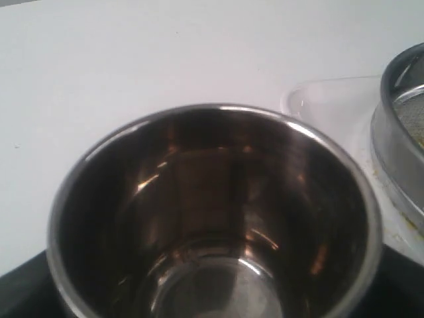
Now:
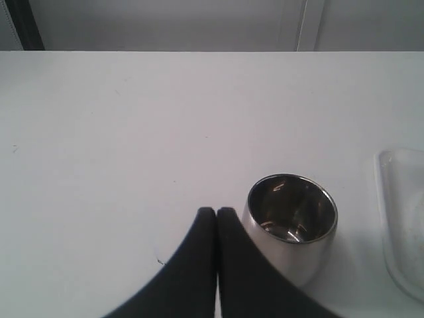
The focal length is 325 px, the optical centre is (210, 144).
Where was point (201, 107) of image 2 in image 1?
[9, 94]
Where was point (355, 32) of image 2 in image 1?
out of view
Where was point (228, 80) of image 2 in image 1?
[53, 41]
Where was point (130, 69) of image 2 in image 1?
out of view
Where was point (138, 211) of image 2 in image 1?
out of view
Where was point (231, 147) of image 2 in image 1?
[66, 151]
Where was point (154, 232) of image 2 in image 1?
out of view
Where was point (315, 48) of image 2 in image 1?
out of view
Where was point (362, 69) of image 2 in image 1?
out of view
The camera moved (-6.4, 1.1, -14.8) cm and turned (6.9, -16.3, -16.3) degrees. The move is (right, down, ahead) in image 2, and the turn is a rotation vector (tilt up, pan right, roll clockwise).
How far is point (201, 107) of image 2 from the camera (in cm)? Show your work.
Same point in image 1: (9, 94)
Lens distortion: small
With the camera's turn undone = (9, 94) rotated by (-6.9, 16.3, 16.3) degrees = (135, 101)
Parallax in x = 135 − 201 = -66 px
Pixels from centre = 135 − 210 = -75 px
Depth = (focal length × move right − pixels from centre × move ahead) / parallax = (325 × (-6.4) − (-75) × (-14.8)) / (-66) = (-2080 − 1110) / (-66) = -3190 / (-66) = 48.3 cm
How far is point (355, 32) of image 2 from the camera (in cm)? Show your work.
Same point in image 1: out of view, so can't triangulate
Depth ≈ 101.9 cm
